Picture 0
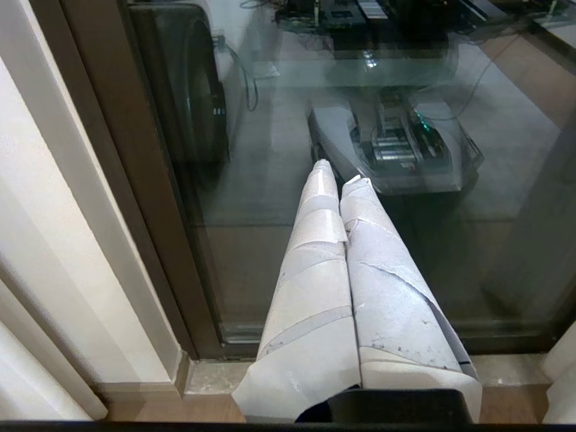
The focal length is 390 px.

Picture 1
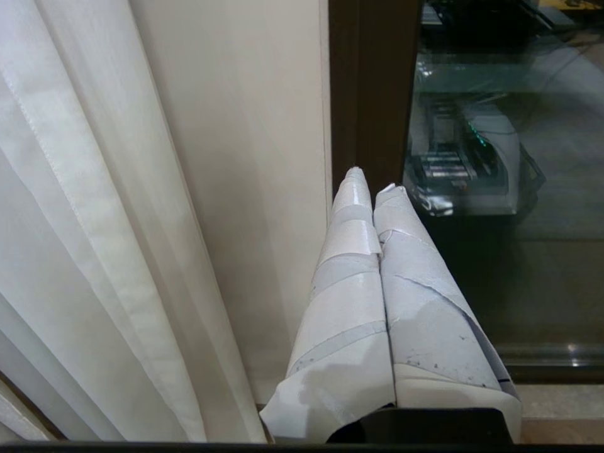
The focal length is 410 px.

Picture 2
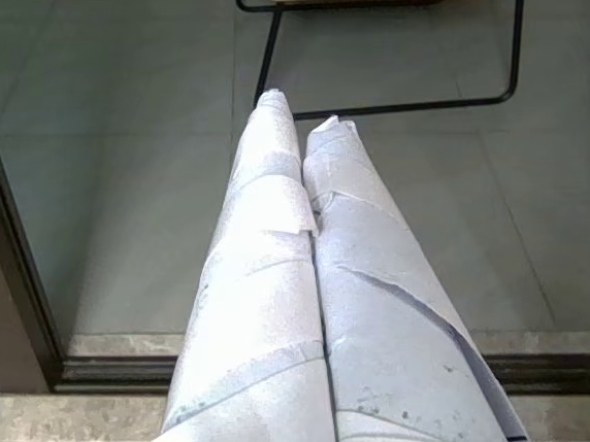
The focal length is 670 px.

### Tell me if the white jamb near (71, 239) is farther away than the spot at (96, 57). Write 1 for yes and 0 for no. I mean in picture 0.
1

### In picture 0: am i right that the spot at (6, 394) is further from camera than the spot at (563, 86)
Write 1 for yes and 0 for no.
1

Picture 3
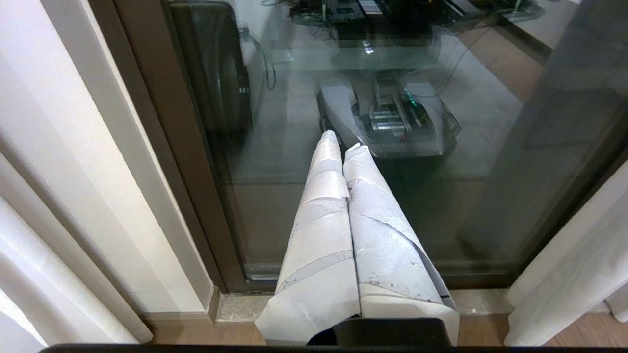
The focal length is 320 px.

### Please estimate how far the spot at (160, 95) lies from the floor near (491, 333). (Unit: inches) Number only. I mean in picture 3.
42.4

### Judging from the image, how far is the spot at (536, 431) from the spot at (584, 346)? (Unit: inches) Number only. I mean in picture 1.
9.9

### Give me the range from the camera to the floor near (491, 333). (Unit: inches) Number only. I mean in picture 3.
37.1

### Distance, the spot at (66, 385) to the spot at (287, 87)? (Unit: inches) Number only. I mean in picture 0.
29.6

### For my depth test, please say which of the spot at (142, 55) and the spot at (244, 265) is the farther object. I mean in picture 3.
spot at (244, 265)

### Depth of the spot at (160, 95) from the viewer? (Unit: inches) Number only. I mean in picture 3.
21.7

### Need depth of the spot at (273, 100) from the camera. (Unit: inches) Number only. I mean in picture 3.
23.6

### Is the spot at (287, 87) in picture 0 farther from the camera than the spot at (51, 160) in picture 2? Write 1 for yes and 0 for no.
0

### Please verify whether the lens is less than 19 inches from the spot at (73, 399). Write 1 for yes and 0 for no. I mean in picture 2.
0

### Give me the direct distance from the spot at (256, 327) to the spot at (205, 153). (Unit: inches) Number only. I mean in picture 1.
14.2

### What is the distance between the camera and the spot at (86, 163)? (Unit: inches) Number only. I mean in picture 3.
21.3

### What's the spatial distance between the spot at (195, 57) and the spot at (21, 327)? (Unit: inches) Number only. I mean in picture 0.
21.8

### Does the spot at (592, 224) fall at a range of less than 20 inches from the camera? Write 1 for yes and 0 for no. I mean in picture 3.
0

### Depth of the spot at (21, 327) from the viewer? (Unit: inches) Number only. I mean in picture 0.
27.1

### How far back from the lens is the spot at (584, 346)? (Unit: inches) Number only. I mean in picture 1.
37.6

